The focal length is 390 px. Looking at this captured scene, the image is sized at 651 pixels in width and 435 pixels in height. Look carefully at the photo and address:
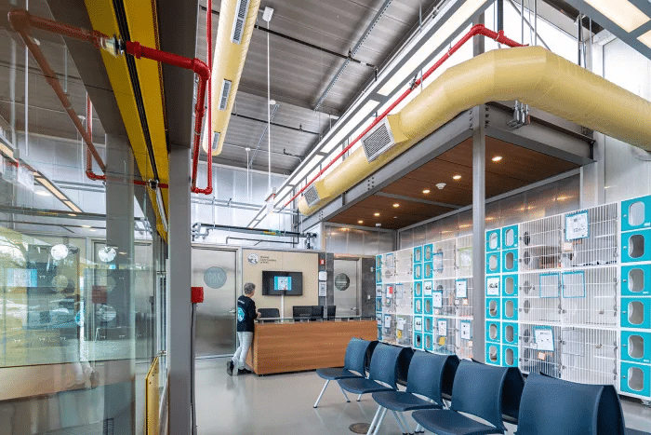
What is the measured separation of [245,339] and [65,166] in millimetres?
6246

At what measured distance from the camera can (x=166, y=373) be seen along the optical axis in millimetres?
4410

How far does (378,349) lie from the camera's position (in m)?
4.61

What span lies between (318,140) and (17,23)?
9.83m

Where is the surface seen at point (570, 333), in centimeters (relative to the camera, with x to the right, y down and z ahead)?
(357, 168, 562)

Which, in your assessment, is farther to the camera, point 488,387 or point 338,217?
point 338,217

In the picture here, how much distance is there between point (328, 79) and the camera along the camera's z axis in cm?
794

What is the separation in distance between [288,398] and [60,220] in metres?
5.07

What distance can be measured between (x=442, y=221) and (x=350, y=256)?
9.52ft

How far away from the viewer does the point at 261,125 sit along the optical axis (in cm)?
989

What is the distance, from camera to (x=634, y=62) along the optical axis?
6.31 meters

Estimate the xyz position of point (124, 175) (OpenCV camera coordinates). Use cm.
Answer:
(-109, -23, 209)

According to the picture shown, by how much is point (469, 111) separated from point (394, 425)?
4.20m

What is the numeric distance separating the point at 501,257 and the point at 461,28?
4.50 m

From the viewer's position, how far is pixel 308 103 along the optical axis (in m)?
8.89

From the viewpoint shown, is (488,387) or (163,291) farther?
(163,291)

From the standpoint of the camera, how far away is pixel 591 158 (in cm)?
665

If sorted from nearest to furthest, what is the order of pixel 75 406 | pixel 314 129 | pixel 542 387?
pixel 75 406
pixel 542 387
pixel 314 129

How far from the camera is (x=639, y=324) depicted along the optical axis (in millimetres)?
4773

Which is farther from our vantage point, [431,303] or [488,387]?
[431,303]

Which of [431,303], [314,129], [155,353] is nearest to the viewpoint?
[155,353]

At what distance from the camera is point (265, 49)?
7012 mm

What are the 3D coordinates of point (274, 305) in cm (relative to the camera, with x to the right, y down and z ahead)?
(-136, 234, 1034)
